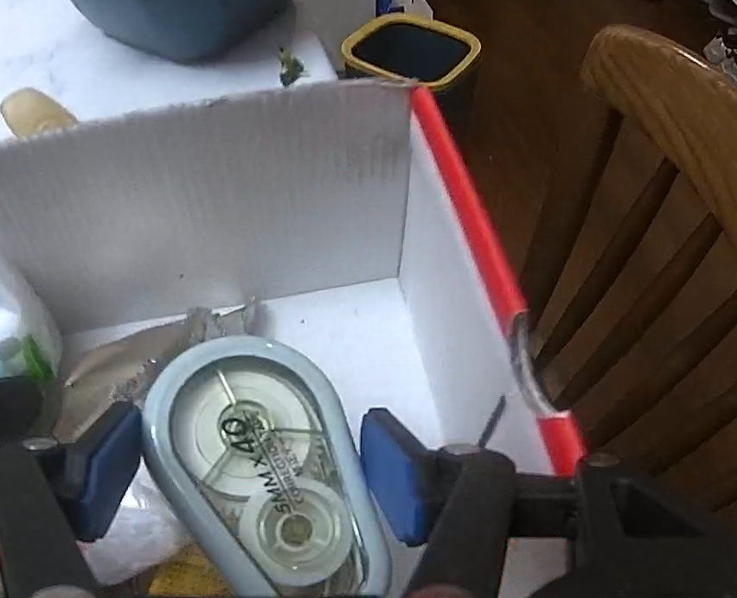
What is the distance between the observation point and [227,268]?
0.261 metres

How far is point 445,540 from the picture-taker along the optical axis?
7.5cm

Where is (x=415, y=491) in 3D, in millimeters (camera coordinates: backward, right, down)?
(-102, 8, 31)

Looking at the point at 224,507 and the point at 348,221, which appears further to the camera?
the point at 348,221

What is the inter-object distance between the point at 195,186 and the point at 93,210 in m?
0.039

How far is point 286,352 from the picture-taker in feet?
0.492

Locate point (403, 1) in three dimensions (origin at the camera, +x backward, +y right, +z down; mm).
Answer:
(-1424, 104, -703)

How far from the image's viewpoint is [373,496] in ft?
0.451

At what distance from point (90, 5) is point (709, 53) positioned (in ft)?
6.308

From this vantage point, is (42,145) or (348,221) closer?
(42,145)

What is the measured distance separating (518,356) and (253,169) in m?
0.116

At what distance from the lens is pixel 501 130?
4.935 feet

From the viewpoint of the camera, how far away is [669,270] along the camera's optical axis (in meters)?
0.445

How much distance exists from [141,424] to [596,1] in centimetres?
221.2

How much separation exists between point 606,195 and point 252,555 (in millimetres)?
1394

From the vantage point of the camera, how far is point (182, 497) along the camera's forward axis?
0.416ft

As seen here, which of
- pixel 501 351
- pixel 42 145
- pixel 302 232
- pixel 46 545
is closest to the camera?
pixel 46 545

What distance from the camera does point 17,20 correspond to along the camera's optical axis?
0.430 m

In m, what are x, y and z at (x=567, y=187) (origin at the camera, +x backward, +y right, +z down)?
(-0.529, 0.172, -0.092)

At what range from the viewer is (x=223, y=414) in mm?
141

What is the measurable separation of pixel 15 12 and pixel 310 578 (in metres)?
0.513

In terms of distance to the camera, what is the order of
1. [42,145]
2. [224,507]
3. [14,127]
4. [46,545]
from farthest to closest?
[14,127] → [42,145] → [224,507] → [46,545]

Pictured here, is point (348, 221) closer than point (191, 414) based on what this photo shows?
No
